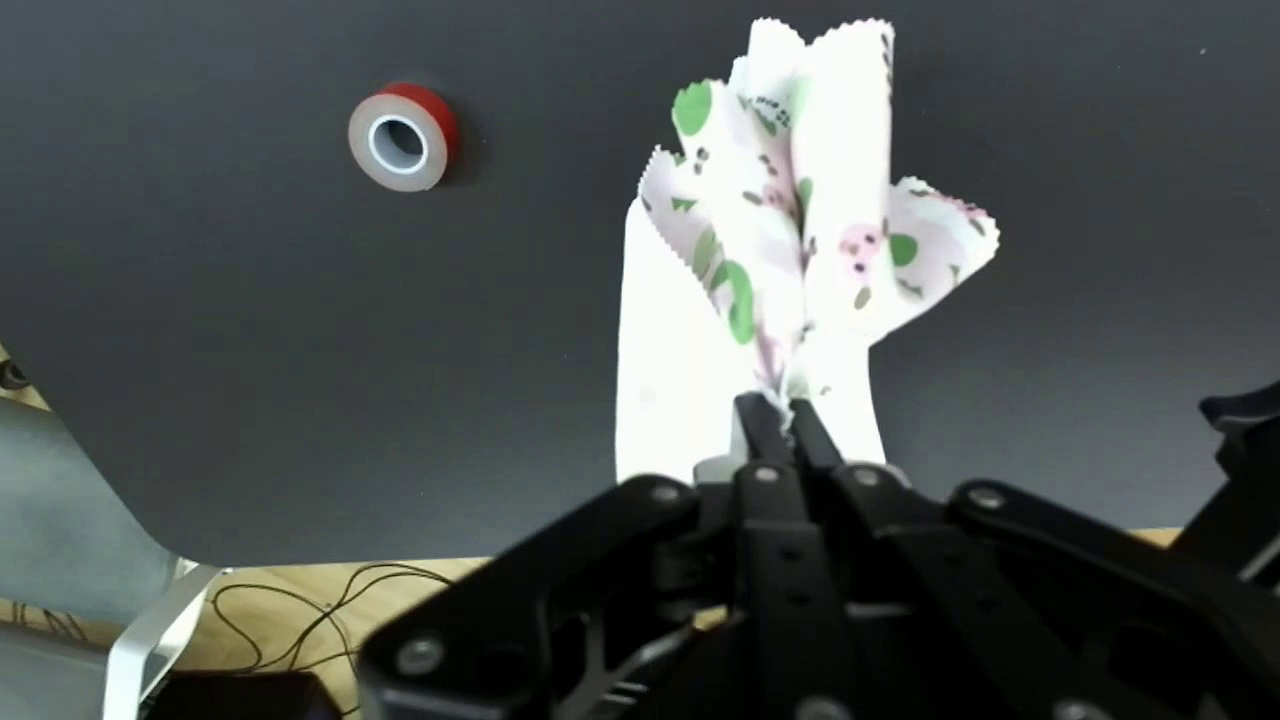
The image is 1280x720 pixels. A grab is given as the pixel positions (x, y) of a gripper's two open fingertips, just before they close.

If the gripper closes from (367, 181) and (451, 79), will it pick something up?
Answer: Yes

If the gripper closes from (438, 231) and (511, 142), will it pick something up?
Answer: No

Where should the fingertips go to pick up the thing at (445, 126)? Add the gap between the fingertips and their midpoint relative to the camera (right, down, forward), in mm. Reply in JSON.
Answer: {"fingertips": [[354, 80], [460, 184]], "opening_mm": 73, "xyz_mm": [-127, -124, 397]}

